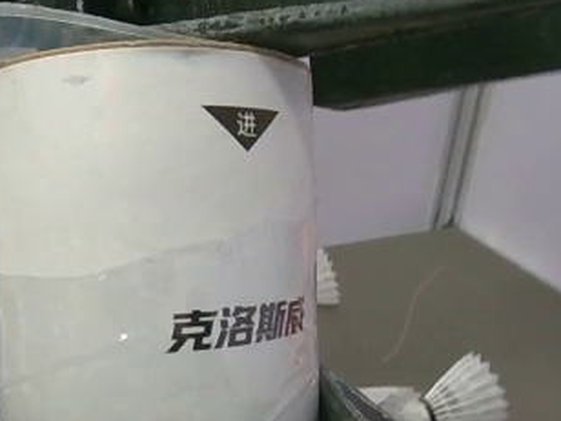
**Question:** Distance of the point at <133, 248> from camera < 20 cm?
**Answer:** yes

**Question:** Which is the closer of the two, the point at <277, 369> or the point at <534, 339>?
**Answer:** point at <277, 369>

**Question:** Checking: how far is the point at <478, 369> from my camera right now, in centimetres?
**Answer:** 60.3

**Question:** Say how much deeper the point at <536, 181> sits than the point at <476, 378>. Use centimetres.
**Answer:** 32.1

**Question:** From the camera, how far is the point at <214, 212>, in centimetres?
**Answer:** 9.9

